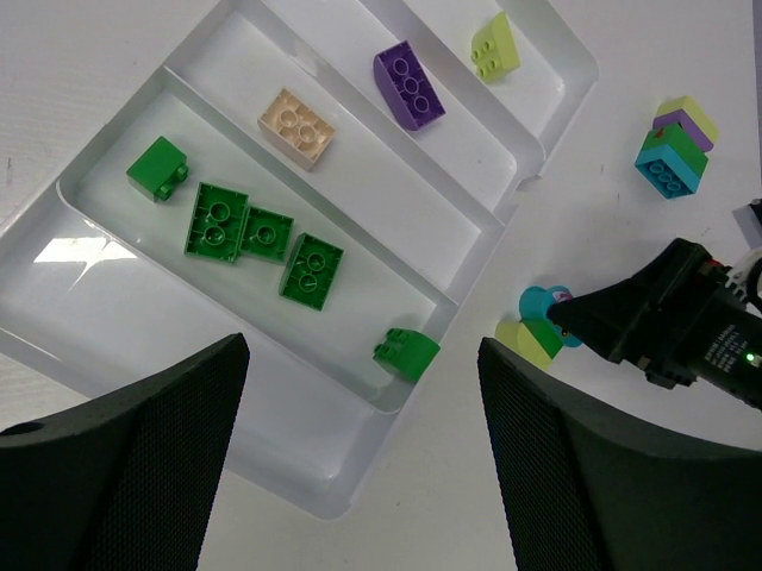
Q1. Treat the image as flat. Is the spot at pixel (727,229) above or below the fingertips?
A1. above

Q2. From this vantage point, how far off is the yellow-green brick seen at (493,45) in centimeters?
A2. about 39.1 cm

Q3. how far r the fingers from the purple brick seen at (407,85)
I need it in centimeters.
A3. about 28.8 cm

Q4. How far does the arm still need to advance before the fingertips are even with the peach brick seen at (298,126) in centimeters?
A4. about 21.6 cm

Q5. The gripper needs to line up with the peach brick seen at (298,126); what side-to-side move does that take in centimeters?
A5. 5.5 cm left

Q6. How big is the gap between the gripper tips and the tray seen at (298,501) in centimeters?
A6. about 21.6 cm

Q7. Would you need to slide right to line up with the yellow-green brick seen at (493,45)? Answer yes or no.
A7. yes

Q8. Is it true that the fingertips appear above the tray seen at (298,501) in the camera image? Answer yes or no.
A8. yes

